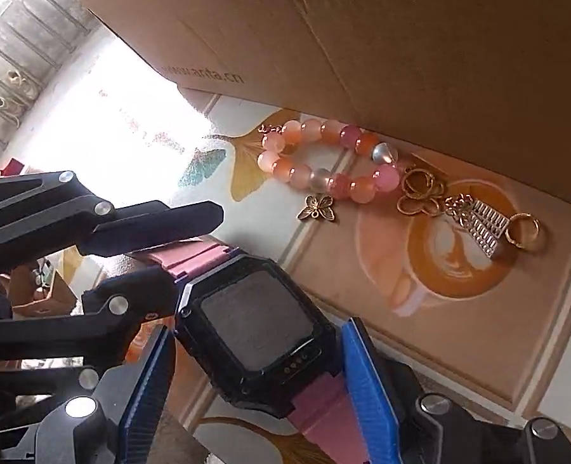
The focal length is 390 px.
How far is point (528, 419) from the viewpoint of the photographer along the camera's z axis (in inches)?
3.54

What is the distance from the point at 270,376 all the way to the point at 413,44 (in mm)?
105

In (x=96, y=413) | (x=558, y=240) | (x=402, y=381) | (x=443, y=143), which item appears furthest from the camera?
(x=443, y=143)

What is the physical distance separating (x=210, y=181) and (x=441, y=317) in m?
0.126

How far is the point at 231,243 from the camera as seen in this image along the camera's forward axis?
0.550ft

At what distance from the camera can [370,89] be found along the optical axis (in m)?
0.134

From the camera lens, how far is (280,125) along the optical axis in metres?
0.184

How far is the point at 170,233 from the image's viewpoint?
156 mm

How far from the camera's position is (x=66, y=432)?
59 mm

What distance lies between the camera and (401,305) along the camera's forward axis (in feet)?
0.408

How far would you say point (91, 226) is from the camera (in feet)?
0.475

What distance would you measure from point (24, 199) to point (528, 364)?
0.203 metres

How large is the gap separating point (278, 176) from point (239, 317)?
0.237 ft

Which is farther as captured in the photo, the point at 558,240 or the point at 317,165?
the point at 317,165

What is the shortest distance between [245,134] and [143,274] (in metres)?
0.093

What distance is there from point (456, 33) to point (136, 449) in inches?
4.86

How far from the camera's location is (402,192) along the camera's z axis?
14.1cm

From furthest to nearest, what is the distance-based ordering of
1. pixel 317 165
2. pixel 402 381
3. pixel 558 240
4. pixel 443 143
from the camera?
pixel 317 165, pixel 443 143, pixel 558 240, pixel 402 381

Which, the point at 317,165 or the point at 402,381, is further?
the point at 317,165

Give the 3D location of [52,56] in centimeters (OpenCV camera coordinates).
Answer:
(-142.6, -110.6, 193.0)

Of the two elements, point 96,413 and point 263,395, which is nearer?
point 96,413

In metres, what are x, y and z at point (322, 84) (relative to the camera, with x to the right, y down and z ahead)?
(0.016, -0.059, 0.149)

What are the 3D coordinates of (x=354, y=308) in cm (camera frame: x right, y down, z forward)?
(2.4, 2.6, 13.1)
